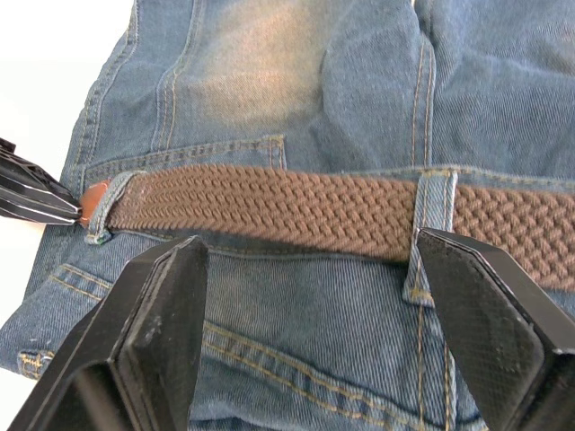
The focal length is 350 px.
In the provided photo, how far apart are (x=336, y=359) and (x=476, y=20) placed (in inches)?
6.34

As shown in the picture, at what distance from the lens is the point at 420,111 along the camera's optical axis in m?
0.137

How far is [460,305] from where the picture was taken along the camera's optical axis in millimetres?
77

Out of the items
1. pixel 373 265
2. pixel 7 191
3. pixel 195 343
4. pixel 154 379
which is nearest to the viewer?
pixel 154 379

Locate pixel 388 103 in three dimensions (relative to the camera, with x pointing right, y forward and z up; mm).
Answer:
(42, 146, 46)

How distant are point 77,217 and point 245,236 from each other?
98 millimetres

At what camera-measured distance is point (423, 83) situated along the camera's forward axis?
0.475ft

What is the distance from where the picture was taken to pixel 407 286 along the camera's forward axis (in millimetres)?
109

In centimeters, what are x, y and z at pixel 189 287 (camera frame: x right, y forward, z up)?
(-2.2, 7.9, -1.7)

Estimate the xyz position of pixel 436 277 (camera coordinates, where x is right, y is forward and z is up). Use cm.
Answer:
(3.8, 8.9, -1.7)

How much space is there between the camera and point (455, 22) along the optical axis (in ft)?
0.523

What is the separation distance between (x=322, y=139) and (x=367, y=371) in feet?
0.306

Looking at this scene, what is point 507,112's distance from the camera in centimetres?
13.0

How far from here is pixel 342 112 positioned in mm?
149

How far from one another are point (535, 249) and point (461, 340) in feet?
0.162

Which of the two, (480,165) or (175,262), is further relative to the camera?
(480,165)

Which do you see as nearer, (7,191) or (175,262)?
(175,262)

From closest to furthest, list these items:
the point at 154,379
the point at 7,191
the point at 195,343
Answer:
the point at 154,379 → the point at 195,343 → the point at 7,191

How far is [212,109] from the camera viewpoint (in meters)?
0.199

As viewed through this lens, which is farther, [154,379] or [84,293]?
[84,293]

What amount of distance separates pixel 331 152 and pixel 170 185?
7.2 cm

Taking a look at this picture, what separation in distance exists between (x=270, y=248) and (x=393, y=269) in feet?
0.150

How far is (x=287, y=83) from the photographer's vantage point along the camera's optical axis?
0.190 metres
